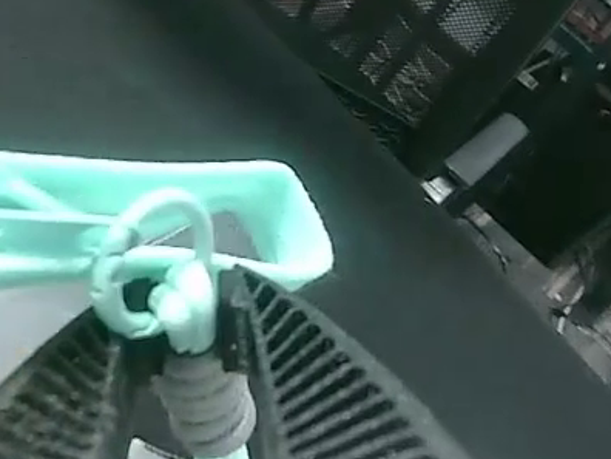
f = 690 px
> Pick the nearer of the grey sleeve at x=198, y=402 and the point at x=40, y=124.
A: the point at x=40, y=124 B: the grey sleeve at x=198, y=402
B
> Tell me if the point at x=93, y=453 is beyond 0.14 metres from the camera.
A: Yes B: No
B
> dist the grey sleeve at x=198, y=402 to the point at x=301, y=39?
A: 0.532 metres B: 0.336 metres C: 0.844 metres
A
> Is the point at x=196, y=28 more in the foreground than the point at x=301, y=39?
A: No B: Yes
B
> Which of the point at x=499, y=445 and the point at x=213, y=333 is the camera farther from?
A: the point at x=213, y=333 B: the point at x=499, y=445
B
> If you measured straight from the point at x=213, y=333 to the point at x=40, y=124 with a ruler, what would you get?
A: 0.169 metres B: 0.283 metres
B
